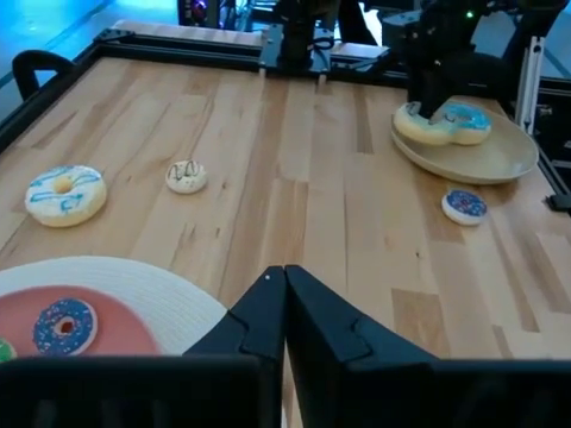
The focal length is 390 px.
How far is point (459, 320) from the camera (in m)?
0.354
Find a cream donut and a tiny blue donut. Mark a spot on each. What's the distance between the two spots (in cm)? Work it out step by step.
Cream donut: pixel (64, 200), depth ≈ 40.1 cm
Tiny blue donut: pixel (64, 331), depth ≈ 30.5 cm
Offset across the image ≈ 11.8 cm
Depth offset = 40.1 - 30.5 = 9.6 cm
Straight-line distance = sqrt(offset across the image^2 + depth offset^2) = sqrt(11.8^2 + 9.6^2) = 15.2 cm
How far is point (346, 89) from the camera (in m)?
0.676
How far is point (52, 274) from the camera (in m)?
0.367
